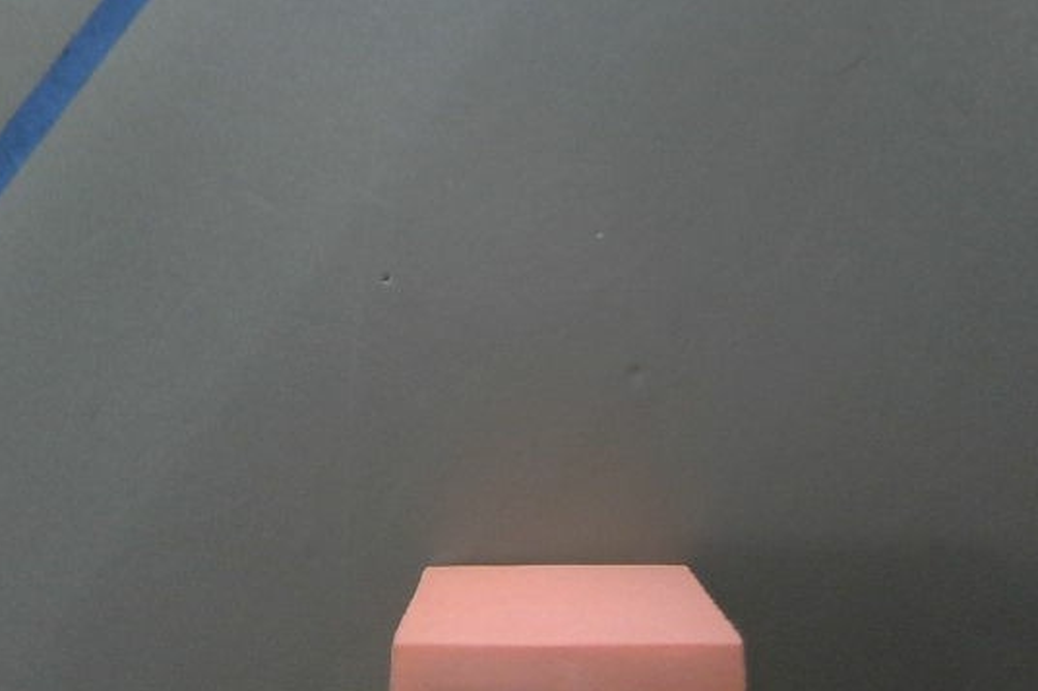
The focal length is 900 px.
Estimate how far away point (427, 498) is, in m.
0.22
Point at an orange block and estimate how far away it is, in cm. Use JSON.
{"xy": [614, 653], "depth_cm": 15.8}
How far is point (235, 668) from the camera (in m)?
0.21
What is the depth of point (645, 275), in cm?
22.0
